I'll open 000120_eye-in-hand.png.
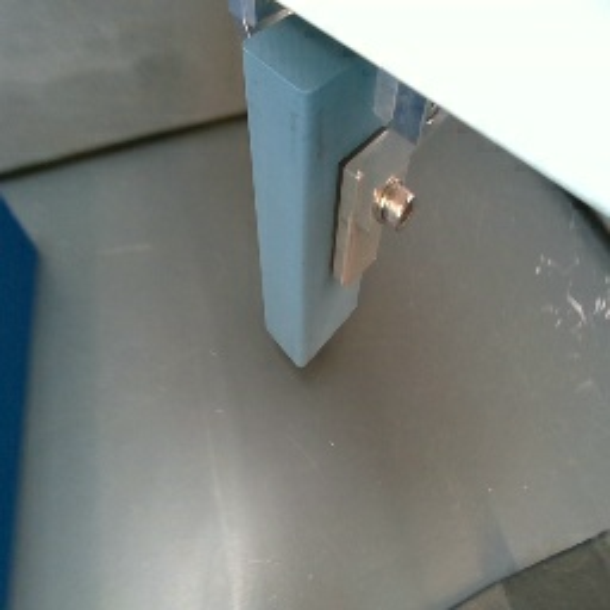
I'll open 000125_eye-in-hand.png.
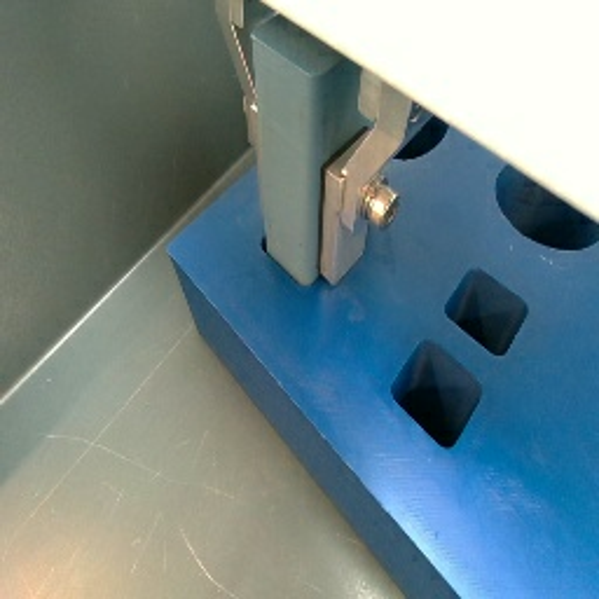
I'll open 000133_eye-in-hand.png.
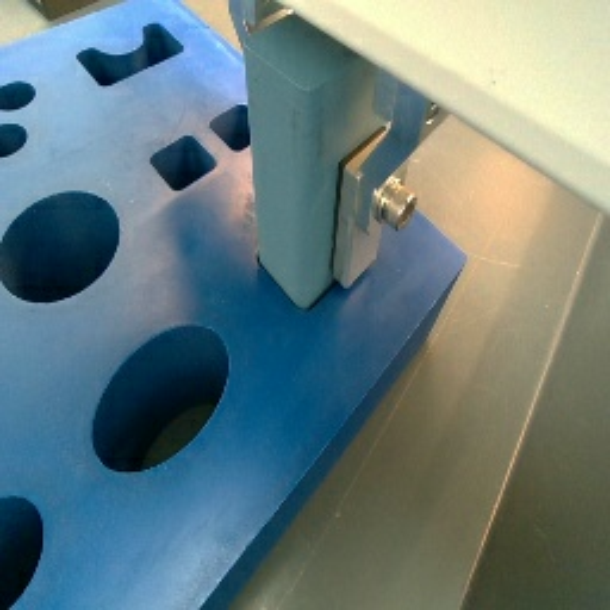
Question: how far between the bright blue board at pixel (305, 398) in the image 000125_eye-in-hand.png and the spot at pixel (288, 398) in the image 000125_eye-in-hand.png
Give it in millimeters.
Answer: ~6 millimeters

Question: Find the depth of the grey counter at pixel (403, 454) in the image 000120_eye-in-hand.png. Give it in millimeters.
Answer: ~173 millimeters

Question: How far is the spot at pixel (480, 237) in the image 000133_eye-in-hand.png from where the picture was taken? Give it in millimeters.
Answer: ~241 millimeters

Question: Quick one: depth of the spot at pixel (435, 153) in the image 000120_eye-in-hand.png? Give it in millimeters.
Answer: ~263 millimeters

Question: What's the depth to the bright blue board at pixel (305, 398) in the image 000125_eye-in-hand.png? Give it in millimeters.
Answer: ~126 millimeters

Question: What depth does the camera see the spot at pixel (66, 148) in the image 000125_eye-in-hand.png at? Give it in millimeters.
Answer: ~185 millimeters

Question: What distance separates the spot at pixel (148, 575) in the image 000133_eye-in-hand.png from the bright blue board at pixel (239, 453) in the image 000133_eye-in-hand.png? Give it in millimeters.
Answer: ~34 millimeters

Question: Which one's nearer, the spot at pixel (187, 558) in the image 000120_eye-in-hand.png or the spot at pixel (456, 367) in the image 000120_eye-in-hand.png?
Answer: the spot at pixel (187, 558) in the image 000120_eye-in-hand.png

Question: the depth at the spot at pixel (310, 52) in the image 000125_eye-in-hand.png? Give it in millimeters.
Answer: ~98 millimeters

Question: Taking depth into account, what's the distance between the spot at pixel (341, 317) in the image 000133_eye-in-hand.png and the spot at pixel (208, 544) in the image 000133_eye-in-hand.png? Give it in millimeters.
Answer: ~76 millimeters

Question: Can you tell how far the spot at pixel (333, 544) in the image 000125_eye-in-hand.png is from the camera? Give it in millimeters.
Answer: ~146 millimeters

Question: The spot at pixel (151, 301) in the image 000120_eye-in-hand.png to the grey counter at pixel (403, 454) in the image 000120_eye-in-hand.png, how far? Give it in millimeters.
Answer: ~145 millimeters

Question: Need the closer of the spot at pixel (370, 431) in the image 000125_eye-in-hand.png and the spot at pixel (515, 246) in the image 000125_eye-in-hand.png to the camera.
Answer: the spot at pixel (370, 431) in the image 000125_eye-in-hand.png

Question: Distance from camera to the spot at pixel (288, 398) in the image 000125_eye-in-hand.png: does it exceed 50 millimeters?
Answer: yes

